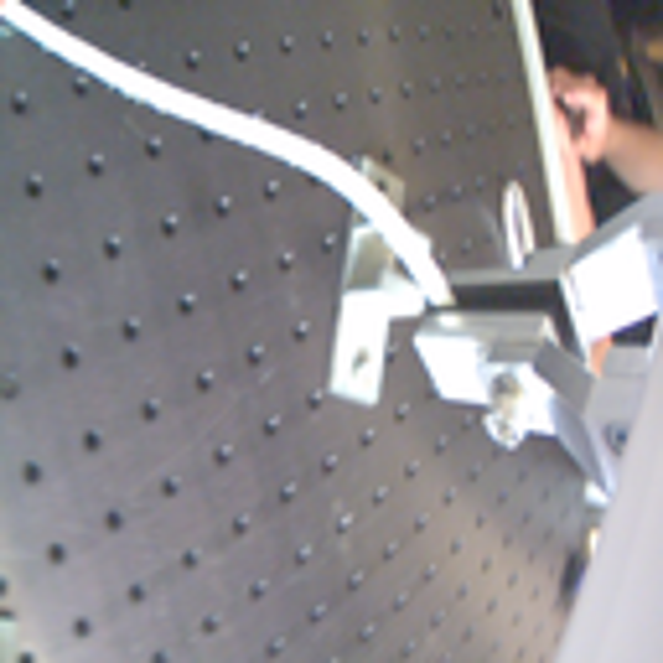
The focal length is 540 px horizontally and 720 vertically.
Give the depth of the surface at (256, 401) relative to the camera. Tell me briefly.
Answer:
Roughly 0.238 meters from the viewpoint.
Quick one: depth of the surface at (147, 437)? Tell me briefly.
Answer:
Somewhere near 0.208 meters.
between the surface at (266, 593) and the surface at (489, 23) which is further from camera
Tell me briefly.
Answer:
The surface at (489, 23) is farther.
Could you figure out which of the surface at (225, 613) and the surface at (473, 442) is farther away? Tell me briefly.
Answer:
That would be the surface at (473, 442).
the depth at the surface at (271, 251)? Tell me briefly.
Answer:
0.244 meters from the camera.
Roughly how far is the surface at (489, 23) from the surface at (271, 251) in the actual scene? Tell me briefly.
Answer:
Around 0.225 meters.
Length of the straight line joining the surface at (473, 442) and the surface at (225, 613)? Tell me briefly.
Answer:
Around 0.176 meters.
